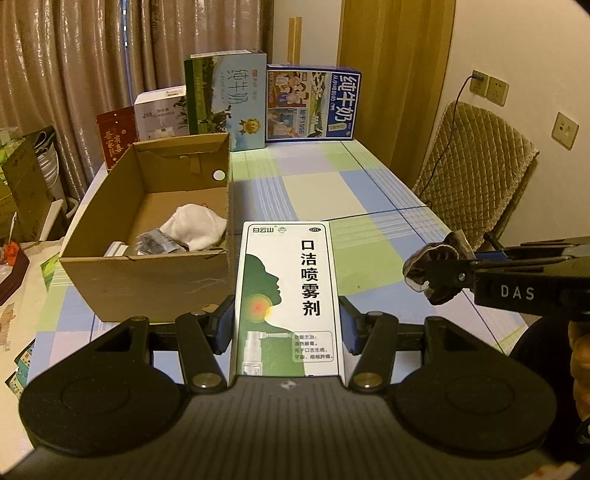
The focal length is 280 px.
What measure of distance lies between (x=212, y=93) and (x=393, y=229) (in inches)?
20.68

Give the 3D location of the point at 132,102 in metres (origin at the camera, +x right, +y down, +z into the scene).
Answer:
(-0.885, -0.742, 1.252)

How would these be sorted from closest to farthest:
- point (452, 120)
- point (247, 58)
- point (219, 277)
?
point (219, 277) < point (247, 58) < point (452, 120)

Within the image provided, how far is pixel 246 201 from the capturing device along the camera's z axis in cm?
56.5

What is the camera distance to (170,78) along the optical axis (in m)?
1.264

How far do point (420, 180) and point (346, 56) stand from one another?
0.604 meters

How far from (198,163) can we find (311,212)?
255 mm

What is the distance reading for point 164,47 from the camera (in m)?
1.131

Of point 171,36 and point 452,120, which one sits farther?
point 171,36

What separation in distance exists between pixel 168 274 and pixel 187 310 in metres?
0.071

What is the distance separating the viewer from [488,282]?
0.114 meters

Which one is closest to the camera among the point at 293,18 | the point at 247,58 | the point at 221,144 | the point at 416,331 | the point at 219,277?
the point at 416,331

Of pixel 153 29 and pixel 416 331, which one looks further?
pixel 153 29

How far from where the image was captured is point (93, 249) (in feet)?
1.063

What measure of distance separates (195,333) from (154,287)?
0.238m

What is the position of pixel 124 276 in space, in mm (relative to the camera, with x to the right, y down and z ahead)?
(-185, 48, 269)

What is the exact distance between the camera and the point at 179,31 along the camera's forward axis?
3.661 feet

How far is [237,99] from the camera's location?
0.634 meters

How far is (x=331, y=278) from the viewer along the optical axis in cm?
14.7

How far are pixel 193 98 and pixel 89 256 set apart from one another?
46.1cm

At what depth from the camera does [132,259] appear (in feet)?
0.837

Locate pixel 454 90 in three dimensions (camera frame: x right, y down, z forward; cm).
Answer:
(66.7, -57.3, 84.5)

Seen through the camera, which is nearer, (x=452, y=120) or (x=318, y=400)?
(x=318, y=400)
